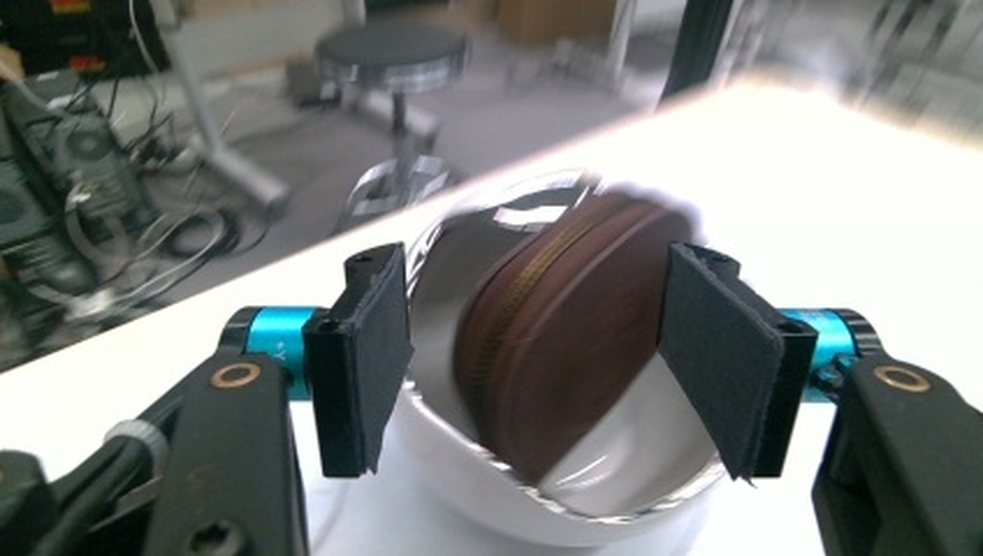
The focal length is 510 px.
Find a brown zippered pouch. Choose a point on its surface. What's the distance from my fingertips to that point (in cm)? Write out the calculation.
Where the fingertips would meet: at (534, 311), depth ≈ 11.4 cm
Brown zippered pouch: at (557, 325), depth ≈ 14.3 cm
Forward = object depth - fingertip depth = 14.3 - 11.4 = 2.9 cm
Right of the fingertips ≈ 0.9 cm
Down from the fingertips ≈ 0.6 cm
Straight-line distance = sqrt(forward^2 + right^2 + down^2) = sqrt(2.9^2 + 0.9^2 + 0.6^2) = 3.1 cm
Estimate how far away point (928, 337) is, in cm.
29.3
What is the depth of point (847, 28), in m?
2.879
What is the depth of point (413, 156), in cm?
122.5
